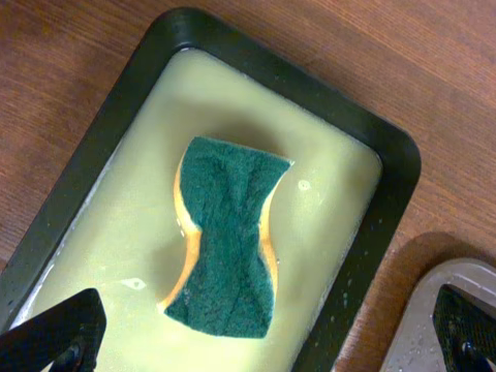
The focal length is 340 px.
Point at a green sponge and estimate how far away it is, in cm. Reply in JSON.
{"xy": [221, 299], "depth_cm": 20.1}
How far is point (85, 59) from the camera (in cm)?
22.5
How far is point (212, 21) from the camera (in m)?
0.206
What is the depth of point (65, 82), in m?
0.222
